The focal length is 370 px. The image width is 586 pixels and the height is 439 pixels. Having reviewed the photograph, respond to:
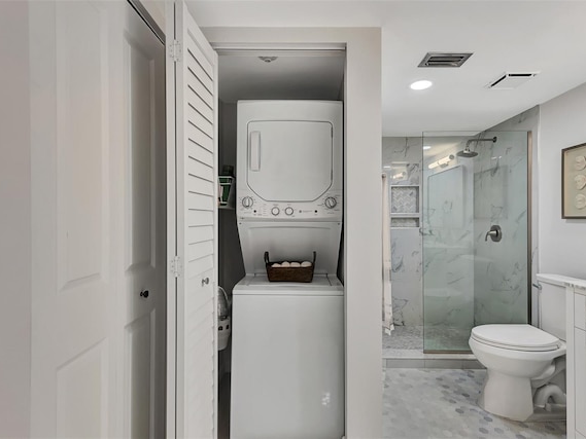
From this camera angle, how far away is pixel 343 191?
2215 mm

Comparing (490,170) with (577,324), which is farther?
(490,170)

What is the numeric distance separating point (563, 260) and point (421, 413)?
5.20 ft

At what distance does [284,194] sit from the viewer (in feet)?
7.60

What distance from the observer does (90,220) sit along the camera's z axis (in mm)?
1185

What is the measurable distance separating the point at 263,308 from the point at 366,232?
2.36 feet

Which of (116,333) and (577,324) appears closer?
(116,333)

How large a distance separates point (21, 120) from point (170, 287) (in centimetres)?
76

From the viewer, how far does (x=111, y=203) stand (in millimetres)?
1313

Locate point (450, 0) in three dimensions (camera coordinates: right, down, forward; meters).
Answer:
(0.69, -0.96, 1.62)

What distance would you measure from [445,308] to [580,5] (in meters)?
2.48

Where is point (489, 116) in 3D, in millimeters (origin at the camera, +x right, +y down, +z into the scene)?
(1786, -934, 3343)

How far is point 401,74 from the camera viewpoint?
2.40m

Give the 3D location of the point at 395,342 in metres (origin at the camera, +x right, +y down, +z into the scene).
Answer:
(1.05, 1.25, 3.76)

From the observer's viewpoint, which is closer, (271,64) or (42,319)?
(42,319)

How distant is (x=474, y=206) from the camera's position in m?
3.24

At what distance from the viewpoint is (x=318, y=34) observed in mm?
1917

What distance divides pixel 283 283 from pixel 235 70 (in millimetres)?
1387

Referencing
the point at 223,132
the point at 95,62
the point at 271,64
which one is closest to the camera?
the point at 95,62

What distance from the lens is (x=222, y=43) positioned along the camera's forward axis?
1.94m

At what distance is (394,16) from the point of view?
1760 mm

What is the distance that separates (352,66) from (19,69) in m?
1.47

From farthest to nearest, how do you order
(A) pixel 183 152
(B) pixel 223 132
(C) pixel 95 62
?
(B) pixel 223 132 > (A) pixel 183 152 > (C) pixel 95 62
